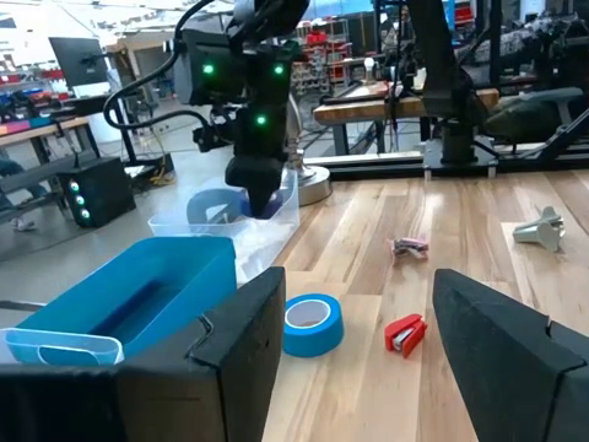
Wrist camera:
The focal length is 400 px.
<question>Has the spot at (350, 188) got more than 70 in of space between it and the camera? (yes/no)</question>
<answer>no</answer>
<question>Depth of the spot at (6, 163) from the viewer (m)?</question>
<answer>3.248 m or so.</answer>
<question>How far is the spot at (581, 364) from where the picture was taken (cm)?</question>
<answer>Maybe 5.5 cm.</answer>
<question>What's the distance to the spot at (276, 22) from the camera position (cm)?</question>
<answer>Around 43.2 cm.</answer>
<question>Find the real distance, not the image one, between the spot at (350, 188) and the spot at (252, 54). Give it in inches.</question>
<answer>My estimate is 14.7 in.</answer>
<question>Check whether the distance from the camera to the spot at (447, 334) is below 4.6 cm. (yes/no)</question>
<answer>no</answer>
